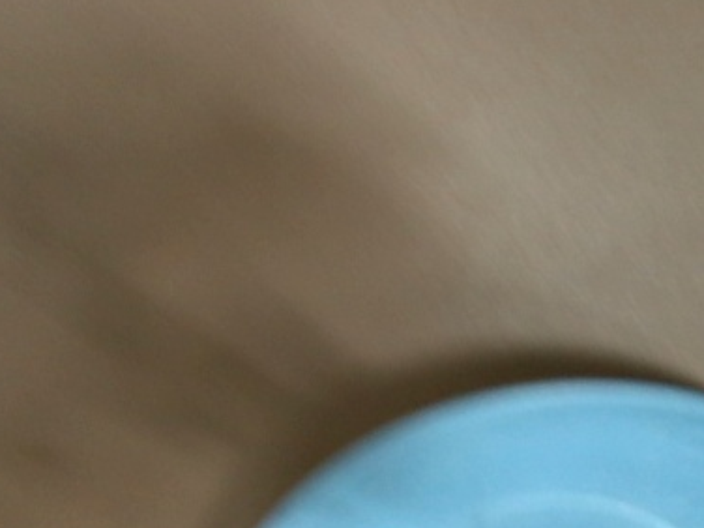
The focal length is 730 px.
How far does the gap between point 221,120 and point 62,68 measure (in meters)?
0.044

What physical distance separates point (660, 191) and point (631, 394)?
0.173 feet

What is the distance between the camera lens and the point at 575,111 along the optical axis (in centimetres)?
18.9

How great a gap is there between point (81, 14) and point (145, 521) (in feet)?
0.466

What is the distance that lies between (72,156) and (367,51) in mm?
82

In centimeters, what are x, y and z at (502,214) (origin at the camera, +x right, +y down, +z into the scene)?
(3.8, -1.2, 19.2)

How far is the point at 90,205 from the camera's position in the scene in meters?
0.191

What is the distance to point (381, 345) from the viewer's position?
19.7 cm

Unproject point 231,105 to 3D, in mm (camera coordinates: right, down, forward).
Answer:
(-31, -41, 188)

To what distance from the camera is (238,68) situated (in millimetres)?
186

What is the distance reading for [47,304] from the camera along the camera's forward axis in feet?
0.641

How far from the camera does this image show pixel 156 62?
18.6cm

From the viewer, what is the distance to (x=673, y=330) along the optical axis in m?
0.197

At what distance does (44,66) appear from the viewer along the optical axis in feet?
0.610

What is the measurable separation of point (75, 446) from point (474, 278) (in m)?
0.123

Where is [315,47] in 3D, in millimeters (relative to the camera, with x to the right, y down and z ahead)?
(-10, -54, 186)

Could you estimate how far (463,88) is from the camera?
0.188 meters

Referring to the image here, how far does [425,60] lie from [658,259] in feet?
0.256
